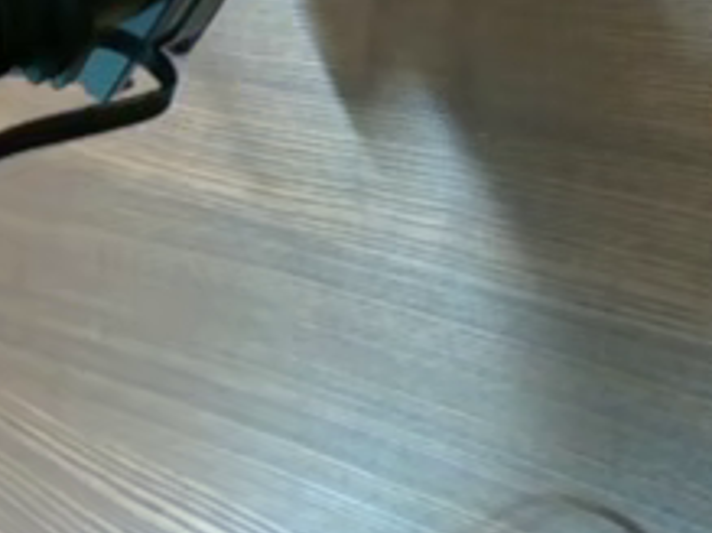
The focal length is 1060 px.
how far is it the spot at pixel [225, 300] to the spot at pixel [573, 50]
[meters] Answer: My estimate is 0.179 m.
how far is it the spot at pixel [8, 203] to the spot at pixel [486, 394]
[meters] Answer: My estimate is 0.269 m.
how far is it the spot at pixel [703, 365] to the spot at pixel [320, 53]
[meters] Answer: My estimate is 0.174 m.
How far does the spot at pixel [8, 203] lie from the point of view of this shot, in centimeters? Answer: Approximately 51.2 cm.
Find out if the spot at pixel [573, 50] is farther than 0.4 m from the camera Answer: No
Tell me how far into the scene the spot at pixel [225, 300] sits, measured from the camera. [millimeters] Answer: I'd say 426 mm.
